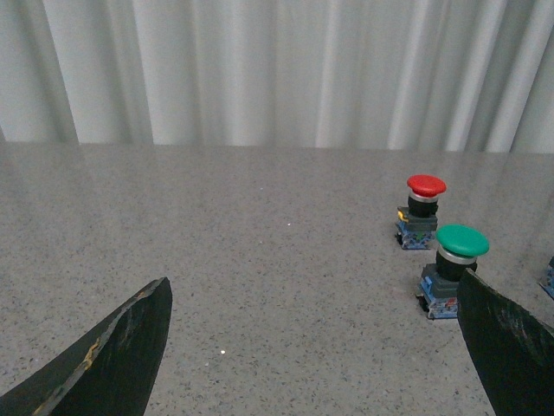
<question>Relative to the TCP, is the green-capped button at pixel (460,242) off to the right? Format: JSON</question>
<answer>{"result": true}</answer>
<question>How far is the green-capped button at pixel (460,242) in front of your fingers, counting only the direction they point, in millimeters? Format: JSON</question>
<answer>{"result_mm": 138}</answer>
